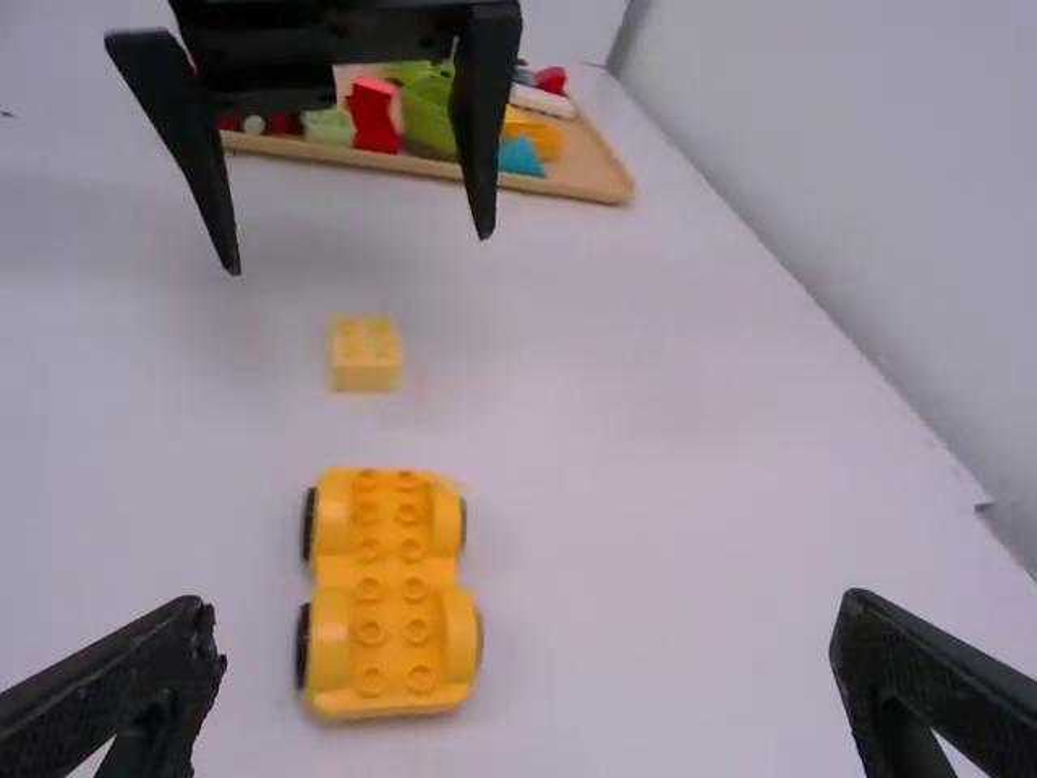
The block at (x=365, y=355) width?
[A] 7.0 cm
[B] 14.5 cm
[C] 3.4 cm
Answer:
C
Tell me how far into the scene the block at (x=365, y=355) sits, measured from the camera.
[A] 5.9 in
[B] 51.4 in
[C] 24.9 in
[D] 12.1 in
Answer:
D
